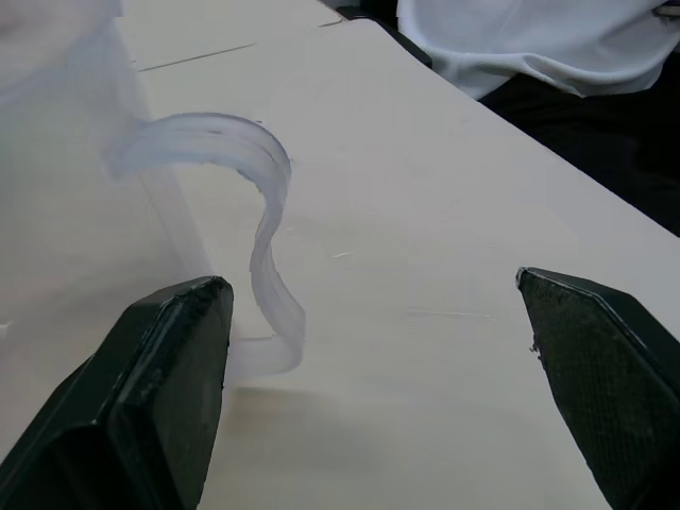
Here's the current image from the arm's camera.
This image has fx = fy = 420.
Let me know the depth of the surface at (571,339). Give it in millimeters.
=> 79 millimeters
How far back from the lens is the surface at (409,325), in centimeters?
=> 12.7 centimeters
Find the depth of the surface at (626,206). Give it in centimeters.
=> 18.5 centimeters
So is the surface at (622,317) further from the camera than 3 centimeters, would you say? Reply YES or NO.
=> YES
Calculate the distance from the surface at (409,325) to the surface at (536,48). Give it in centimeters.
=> 46.7 centimeters
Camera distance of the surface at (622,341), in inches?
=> 2.5 inches
